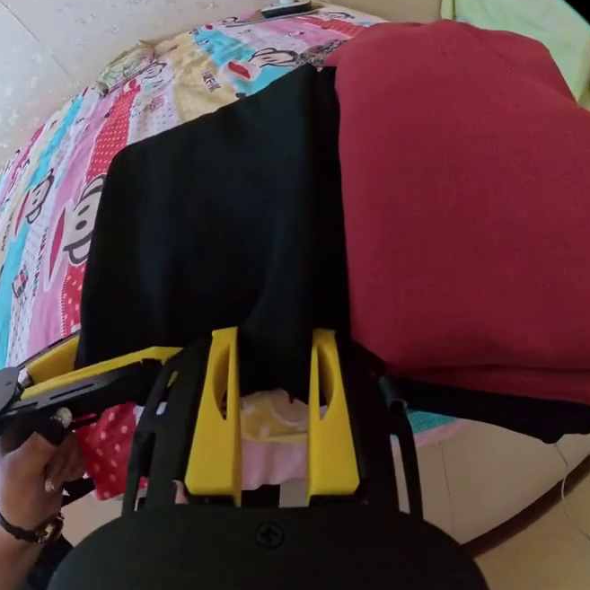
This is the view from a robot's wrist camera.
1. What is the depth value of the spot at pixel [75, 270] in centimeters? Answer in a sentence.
The spot at pixel [75, 270] sits about 27.2 centimeters away.
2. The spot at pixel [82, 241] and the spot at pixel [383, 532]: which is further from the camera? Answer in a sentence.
The spot at pixel [82, 241], it's more distant.
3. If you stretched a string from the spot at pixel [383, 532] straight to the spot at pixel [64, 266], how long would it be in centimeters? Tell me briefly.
Best guess: 45.8 centimeters.
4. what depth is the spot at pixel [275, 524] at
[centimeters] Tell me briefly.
Roughly 3.9 centimeters.
